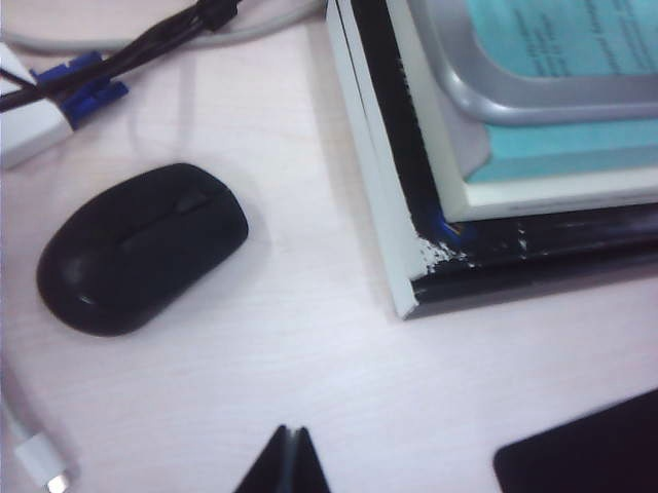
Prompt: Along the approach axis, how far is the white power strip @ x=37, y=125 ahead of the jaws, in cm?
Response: Approximately 17.0 cm.

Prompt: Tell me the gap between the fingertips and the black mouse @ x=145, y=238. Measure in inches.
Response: Approximately 5.8 in.

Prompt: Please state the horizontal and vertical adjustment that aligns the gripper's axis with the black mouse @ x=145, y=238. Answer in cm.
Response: Left by 7.9 cm / down by 2.0 cm.

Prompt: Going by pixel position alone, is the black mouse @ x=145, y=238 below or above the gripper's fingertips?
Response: Above.

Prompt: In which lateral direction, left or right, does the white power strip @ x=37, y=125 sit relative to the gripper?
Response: Left.

